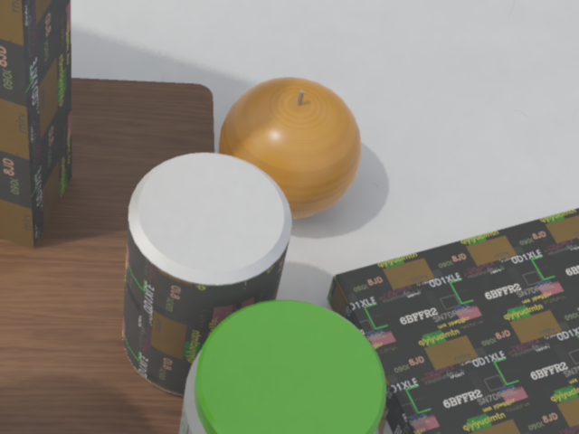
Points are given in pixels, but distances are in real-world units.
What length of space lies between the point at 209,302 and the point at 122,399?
0.098 meters

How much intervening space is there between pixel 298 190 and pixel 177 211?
11.2 cm

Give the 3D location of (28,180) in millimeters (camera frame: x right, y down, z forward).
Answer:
(-130, -18, 629)

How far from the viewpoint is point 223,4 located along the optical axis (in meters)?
0.806

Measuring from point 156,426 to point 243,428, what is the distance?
0.114m

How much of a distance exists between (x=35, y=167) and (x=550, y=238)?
281 mm

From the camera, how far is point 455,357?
2.111ft

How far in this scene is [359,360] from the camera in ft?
1.795

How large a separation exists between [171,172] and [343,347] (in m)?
0.113

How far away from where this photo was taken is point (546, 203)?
742mm

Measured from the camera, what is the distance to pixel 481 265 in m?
0.680

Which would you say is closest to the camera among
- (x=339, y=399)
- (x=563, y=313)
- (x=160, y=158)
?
(x=339, y=399)

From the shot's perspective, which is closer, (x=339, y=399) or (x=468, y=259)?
(x=339, y=399)

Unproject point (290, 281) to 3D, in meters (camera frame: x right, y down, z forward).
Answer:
(0.001, 0.035, 0.686)

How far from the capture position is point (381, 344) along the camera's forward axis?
642mm

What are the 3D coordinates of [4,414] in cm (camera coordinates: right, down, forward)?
(-13.9, 9.6, 61.6)

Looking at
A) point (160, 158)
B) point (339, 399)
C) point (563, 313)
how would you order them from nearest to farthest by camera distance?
1. point (339, 399)
2. point (563, 313)
3. point (160, 158)

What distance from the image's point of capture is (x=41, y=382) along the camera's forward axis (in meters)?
0.630

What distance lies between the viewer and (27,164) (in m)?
0.618

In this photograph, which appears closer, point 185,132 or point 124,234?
point 124,234

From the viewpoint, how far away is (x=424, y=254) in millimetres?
680

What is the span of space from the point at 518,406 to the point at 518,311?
57 mm
